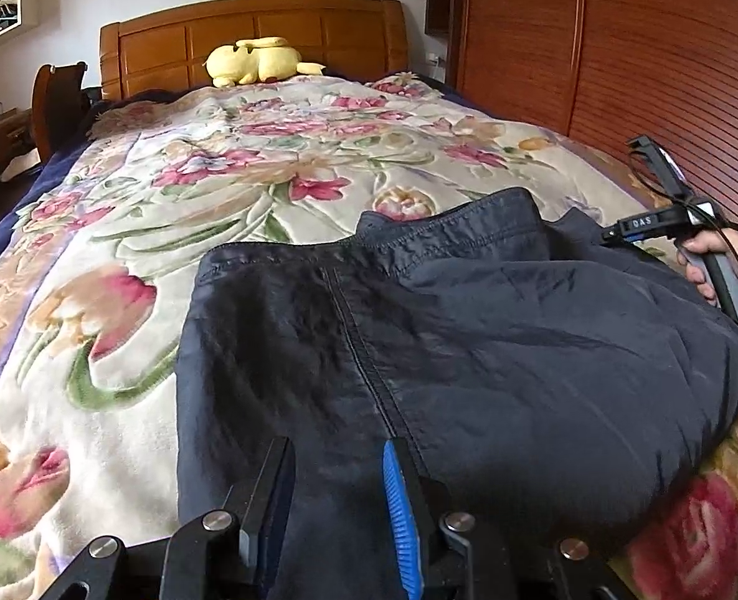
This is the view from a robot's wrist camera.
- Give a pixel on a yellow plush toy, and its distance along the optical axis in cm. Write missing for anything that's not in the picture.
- (256, 60), 127.3cm
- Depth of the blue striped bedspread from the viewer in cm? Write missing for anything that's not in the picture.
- missing
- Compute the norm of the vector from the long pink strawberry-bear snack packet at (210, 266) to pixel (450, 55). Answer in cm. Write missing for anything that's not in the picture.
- missing
